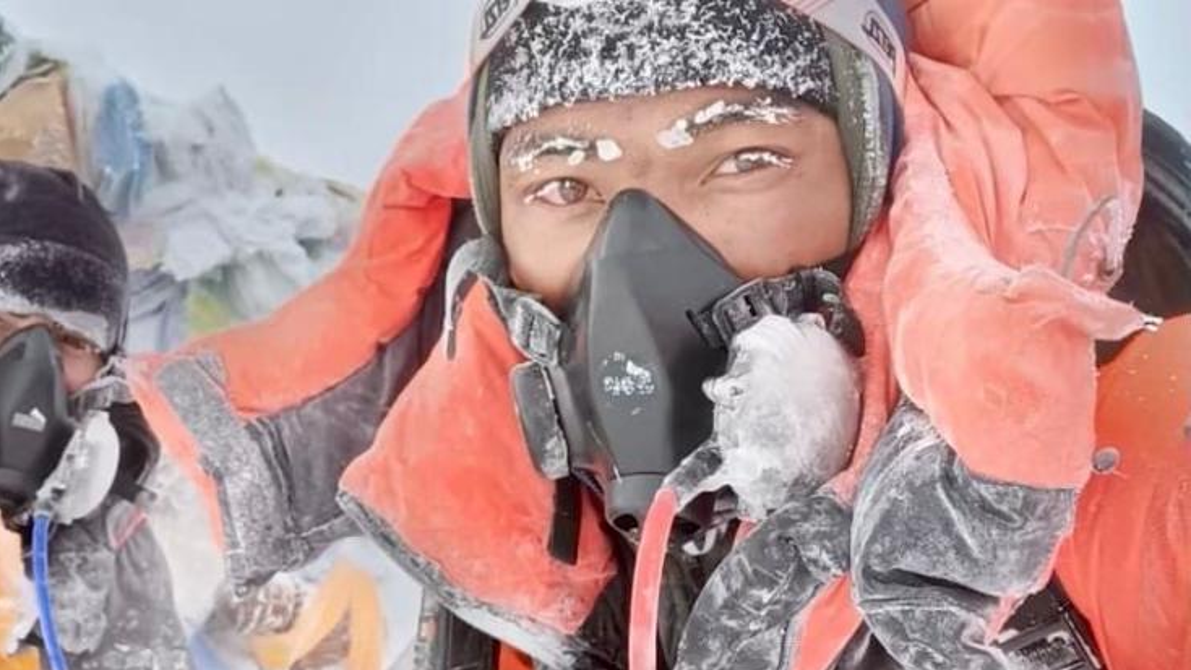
For the log: distance between the harness buckle at <1049, 656> and the blue oxygen hose at <49, 628>?
[a] 30 centimeters
[b] 60 centimeters

b

